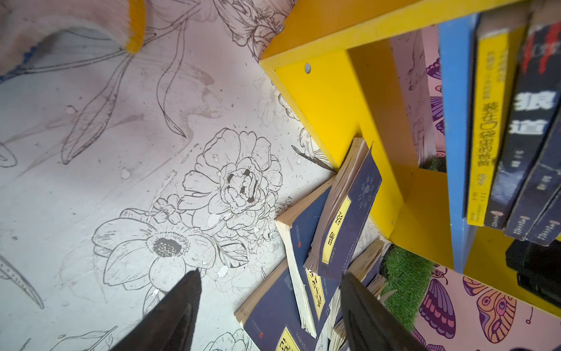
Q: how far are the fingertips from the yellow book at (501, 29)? That's about 14.2cm.
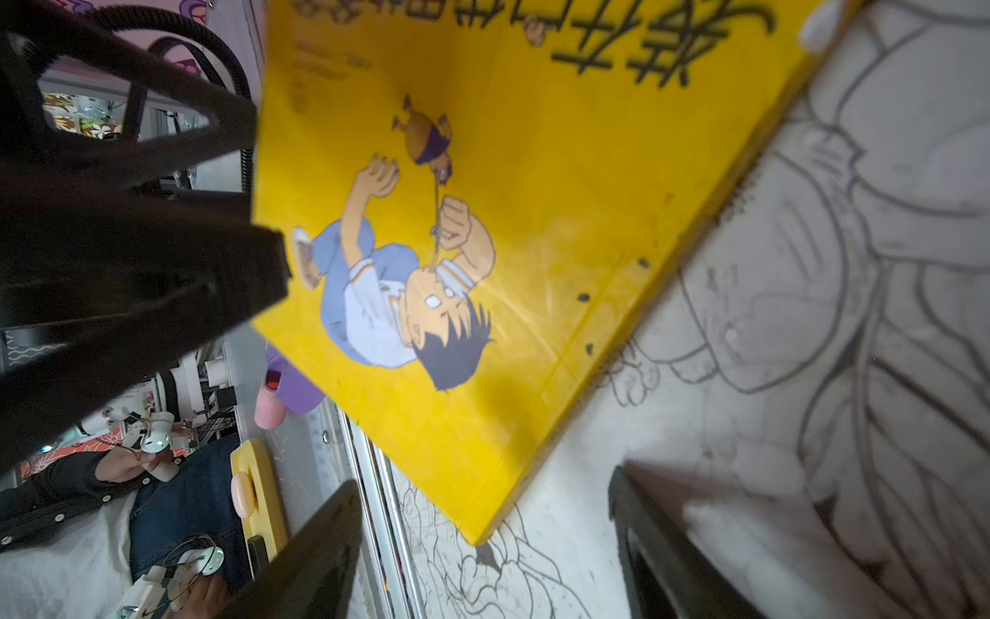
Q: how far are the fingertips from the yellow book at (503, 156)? That's about 8.5cm.
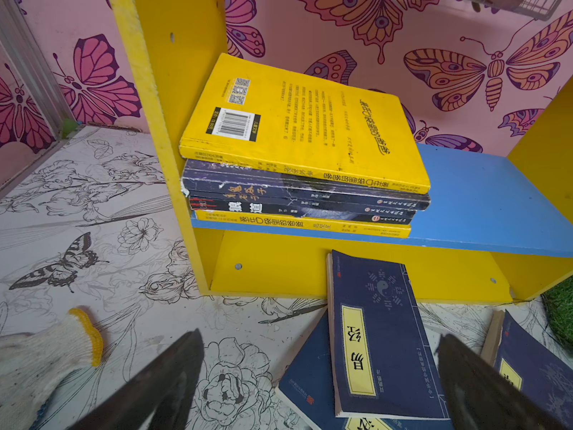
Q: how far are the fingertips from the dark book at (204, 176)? That's about 14.0cm.
